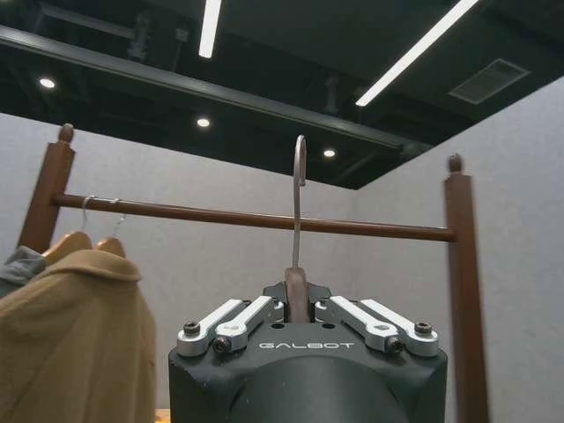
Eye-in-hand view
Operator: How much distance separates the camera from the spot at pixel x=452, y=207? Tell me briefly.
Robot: Roughly 0.60 metres.
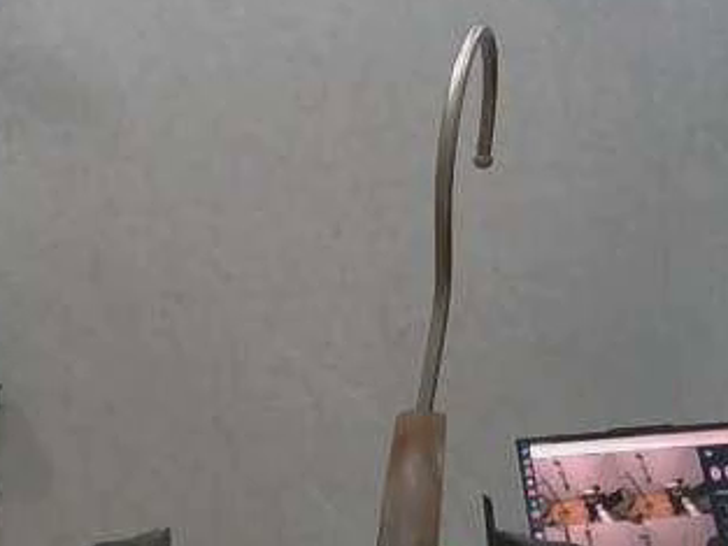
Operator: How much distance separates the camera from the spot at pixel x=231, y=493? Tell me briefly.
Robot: Roughly 1.37 metres.
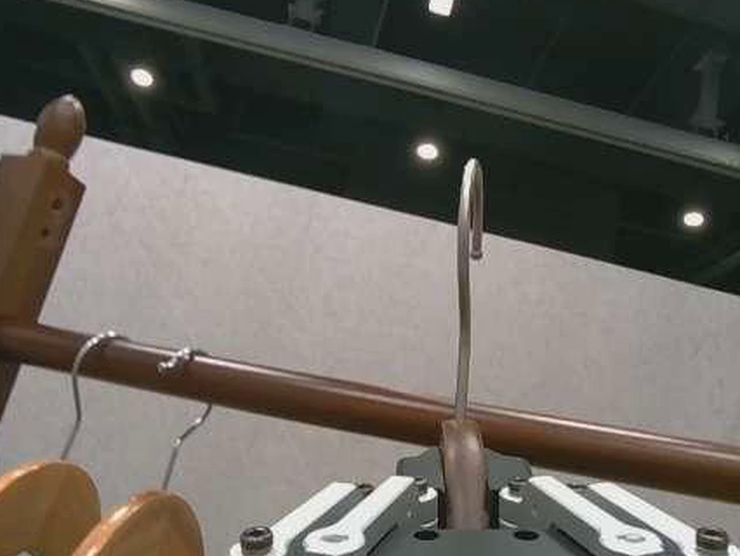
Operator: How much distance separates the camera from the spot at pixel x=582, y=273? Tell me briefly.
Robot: Roughly 1.98 metres.
